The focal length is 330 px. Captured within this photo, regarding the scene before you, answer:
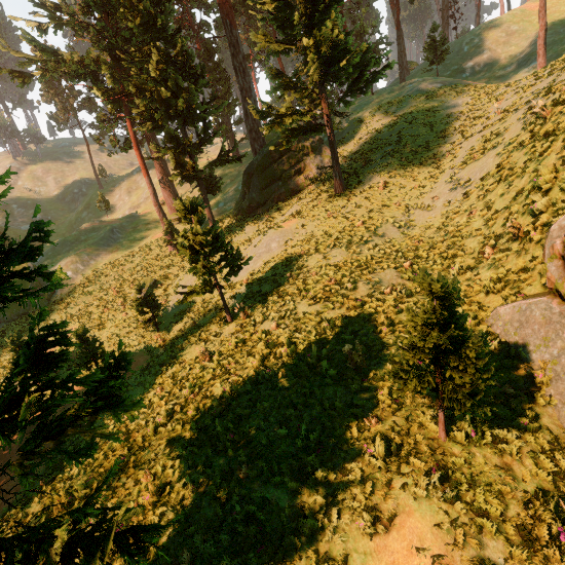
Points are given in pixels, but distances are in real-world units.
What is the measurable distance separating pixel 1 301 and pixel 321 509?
663cm

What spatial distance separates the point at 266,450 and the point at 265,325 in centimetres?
621

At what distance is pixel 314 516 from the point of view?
6.60 m

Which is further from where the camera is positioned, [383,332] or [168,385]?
[168,385]

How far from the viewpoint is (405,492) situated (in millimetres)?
6284

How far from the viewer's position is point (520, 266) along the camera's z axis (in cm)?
982

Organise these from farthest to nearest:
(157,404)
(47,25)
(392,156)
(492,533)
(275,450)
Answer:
(47,25) > (392,156) > (157,404) > (275,450) > (492,533)

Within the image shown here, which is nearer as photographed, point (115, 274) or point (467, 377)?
point (467, 377)

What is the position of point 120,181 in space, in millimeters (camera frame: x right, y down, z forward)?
(-31390, -19726, 62596)

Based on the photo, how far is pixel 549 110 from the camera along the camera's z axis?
13100 millimetres

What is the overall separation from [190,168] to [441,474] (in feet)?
81.2

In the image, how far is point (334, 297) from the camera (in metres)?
13.0

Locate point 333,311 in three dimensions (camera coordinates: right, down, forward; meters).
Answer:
(1.92, 1.08, 12.53)

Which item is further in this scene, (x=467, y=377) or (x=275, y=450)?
(x=275, y=450)

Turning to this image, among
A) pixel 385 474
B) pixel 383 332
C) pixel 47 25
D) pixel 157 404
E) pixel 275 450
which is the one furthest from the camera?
pixel 47 25

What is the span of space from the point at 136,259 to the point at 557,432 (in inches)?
1345

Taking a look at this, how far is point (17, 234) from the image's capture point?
5399 cm

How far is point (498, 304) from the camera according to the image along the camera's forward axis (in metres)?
9.70

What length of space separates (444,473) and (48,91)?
74.9 metres

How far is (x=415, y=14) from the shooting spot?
252 ft

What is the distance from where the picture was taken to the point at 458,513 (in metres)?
5.88

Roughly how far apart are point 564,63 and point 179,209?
71.3 ft

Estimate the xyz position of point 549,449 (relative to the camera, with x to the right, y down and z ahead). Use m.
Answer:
(5.07, 3.16, 6.45)
